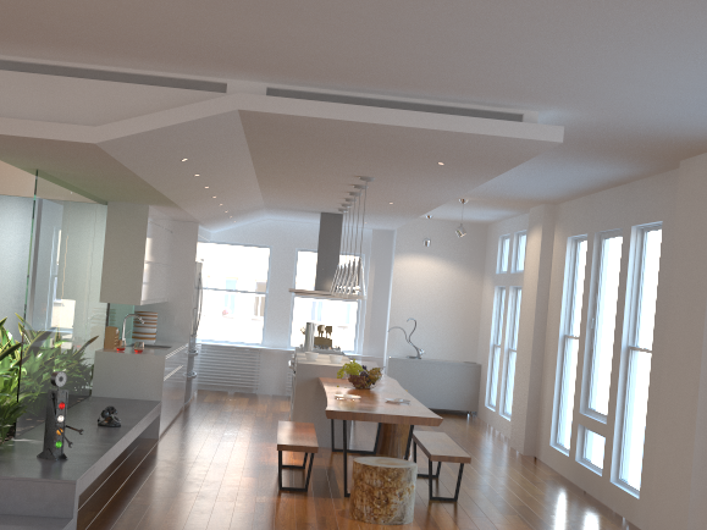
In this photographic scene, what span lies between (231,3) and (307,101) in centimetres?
157

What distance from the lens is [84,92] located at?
599 cm

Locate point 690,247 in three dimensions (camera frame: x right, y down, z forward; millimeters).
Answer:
(2263, -119, 7182)

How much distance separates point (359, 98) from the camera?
6124mm

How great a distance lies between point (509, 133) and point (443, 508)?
3.42 meters

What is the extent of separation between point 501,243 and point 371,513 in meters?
7.60

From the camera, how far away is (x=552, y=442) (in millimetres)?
10894

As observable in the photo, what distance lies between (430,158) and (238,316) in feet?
29.7

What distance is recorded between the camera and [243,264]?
15.9m

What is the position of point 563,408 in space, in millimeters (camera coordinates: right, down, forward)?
(2117, 1446, 10794)

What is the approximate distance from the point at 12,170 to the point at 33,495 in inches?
221

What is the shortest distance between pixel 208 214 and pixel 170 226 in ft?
2.26

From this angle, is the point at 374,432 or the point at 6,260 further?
the point at 374,432

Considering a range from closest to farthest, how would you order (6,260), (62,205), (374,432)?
(62,205), (6,260), (374,432)

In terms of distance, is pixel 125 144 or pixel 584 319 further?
pixel 584 319

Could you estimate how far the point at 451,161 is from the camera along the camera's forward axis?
7.30 meters

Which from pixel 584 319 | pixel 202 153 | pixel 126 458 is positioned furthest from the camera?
pixel 584 319

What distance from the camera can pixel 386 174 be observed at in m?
8.40

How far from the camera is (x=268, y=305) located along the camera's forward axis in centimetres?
1579

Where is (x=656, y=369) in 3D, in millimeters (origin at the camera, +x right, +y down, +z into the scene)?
(2264, 780, 7985)

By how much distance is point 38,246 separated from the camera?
7.92 m

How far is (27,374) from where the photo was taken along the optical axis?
25.9ft

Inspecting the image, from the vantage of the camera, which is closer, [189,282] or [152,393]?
[152,393]
